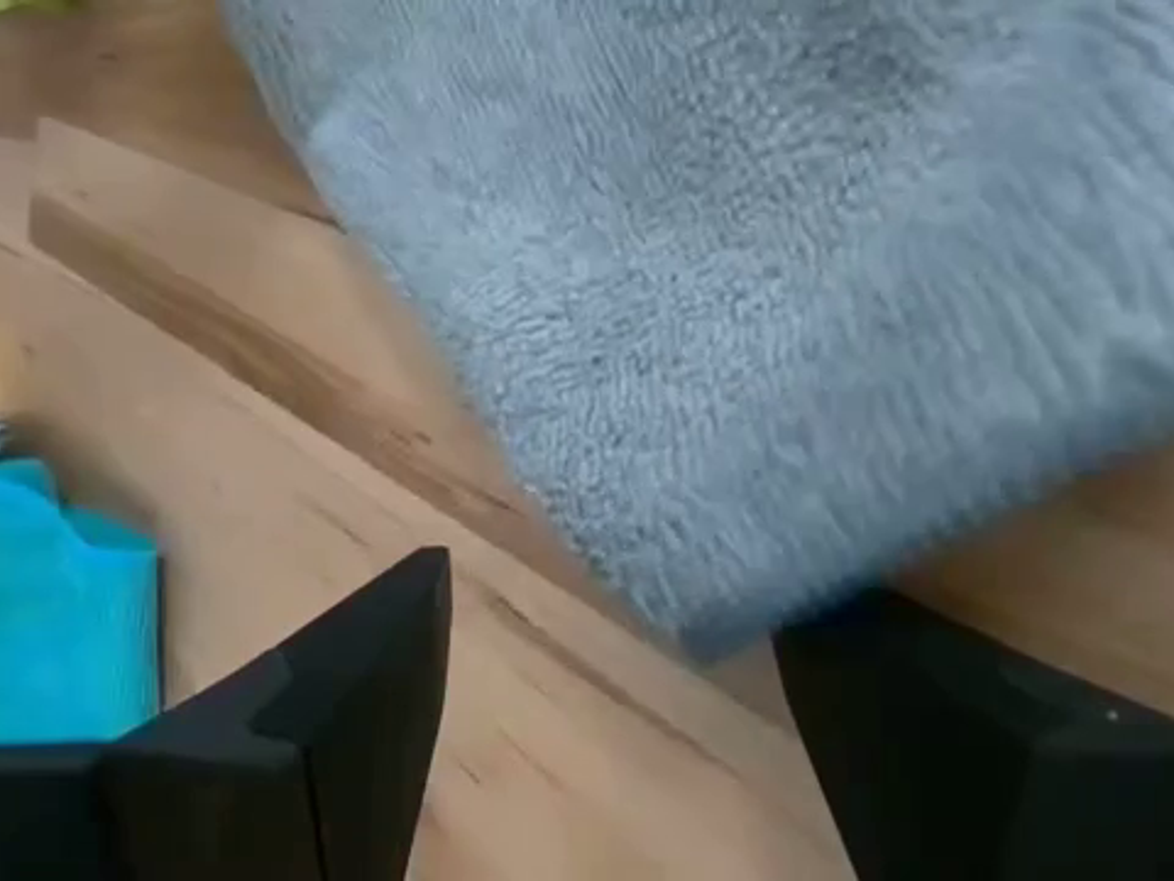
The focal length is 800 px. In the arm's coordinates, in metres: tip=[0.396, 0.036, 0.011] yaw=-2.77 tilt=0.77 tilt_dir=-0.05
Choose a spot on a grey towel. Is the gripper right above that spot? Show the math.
Grey towel: at (840, 258)
Spot straight below the gripper: (631, 575)
Gap right in the picture ≈ 0.024 m
Gap up in the picture ≈ 0.043 m
Picture right, in the arm's axes = (cos(yaw), sin(yaw)) = (cos(-2.77), sin(-2.77)) = (-0.932, -0.363)
Picture up, in the arm's axes = (-sin(yaw), cos(yaw)) = (0.363, -0.932)
Move = gap right * picture right + gap up * picture up = 0.024 * (-0.932, -0.363) + 0.043 * (0.363, -0.932) = (-0.007, -0.049) m
Target = tip + move = (0.396, 0.036) + (-0.007, -0.049) = (0.389, -0.013) m
Length of the move = sqrt((-0.007)^2 + (-0.049)^2) = 0.049 m
Lined up (within 0.02 m)? 0.049 >= 0.02, so no
